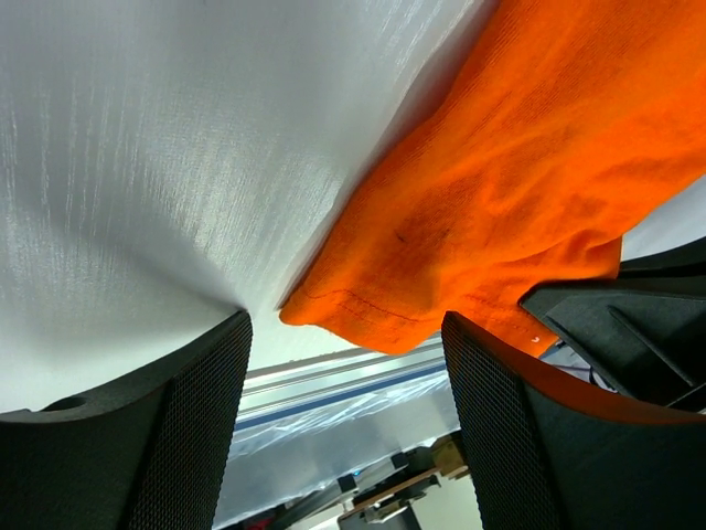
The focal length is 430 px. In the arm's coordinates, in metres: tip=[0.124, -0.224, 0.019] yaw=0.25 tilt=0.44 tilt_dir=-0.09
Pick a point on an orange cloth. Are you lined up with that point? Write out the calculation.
Orange cloth: at (567, 129)
Spot straight below the gripper: (337, 306)
Error right in the picture ≈ 0.065 m
Error up in the picture ≈ 0.060 m
Picture right, in the arm's axes = (cos(yaw), sin(yaw)) = (cos(0.25), sin(0.25)) = (0.969, 0.247)
Picture up, in the arm's axes = (-sin(yaw), cos(yaw)) = (-0.247, 0.969)
Move = error right × picture right + error up × picture up = 0.065 × (0.969, 0.247) + 0.060 × (-0.247, 0.969) = (0.048, 0.074) m
New position = tip + move = (0.124, -0.224) + (0.048, 0.074) = (0.172, -0.150) m
Distance to move = √(0.048² + 0.074²) = 0.088 m
Lined up (within 0.02 m)? 0.088 ≥ 0.02, so no
